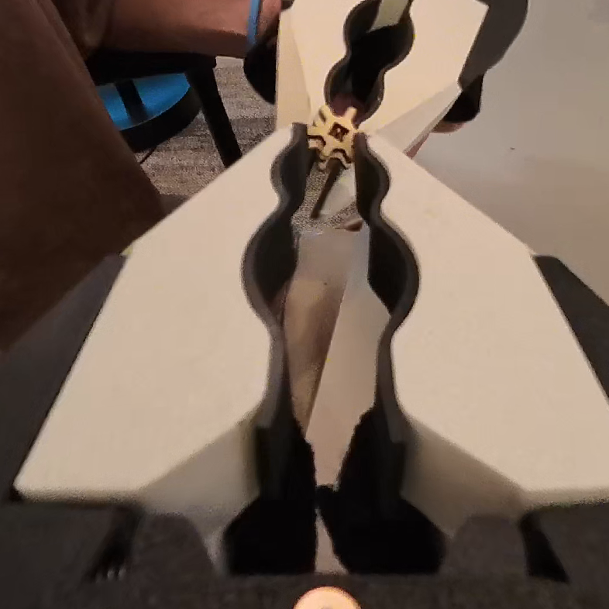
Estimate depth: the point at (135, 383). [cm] 7.9
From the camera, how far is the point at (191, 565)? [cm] 6.3
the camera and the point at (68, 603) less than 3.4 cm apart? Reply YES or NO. NO.
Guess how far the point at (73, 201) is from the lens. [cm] 34.3
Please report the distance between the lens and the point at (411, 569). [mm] 235
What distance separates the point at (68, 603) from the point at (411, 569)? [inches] 7.8
